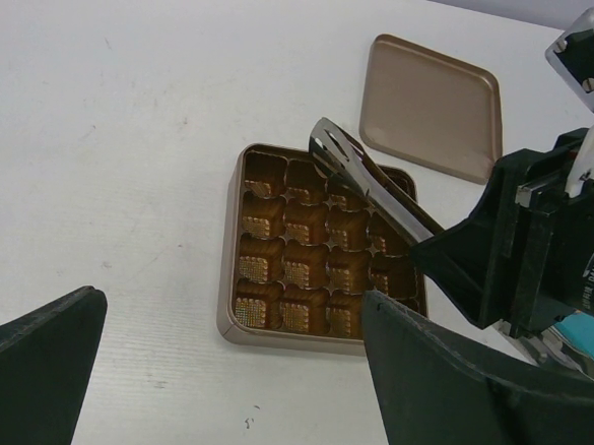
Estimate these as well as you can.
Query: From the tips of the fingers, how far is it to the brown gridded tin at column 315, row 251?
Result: ~296 millimetres
